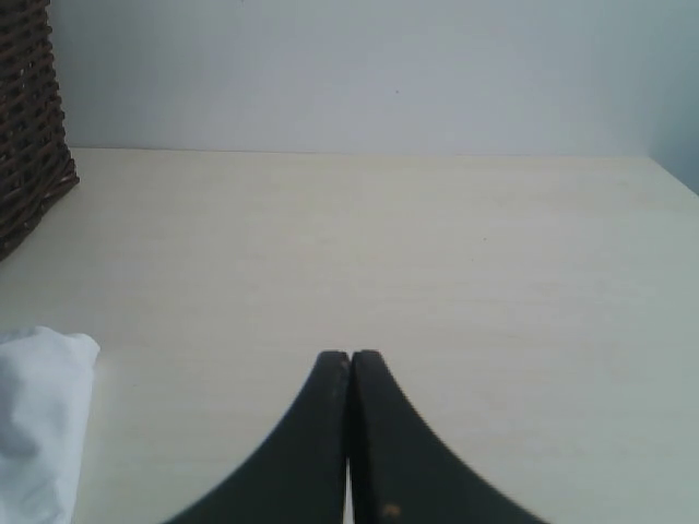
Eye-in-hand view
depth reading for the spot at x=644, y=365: 38.6cm
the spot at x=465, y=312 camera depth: 42.7cm
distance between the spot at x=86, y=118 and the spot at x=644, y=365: 64.2cm
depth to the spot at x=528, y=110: 66.6cm
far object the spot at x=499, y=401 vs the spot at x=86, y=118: The spot at x=86, y=118
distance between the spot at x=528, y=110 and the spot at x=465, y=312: 34.7cm
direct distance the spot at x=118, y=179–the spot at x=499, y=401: 46.4cm
